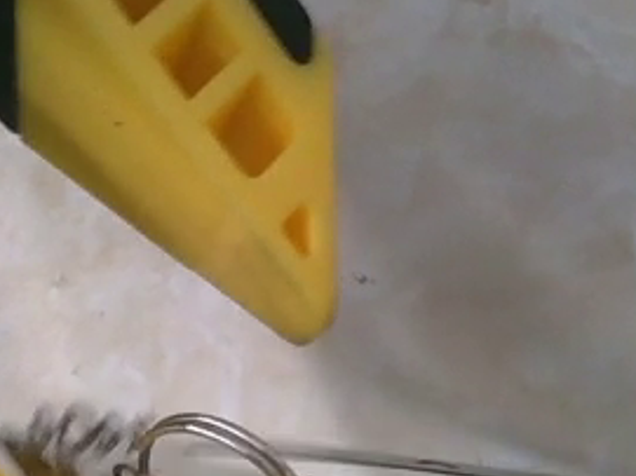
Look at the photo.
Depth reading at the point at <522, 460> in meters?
0.235 metres
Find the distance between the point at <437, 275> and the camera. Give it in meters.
0.269 metres
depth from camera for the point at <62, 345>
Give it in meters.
0.298 metres
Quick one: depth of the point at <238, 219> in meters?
0.117 metres
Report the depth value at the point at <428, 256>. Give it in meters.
0.273 metres
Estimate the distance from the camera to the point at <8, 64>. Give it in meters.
0.134 metres
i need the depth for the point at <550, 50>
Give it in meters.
0.298 metres
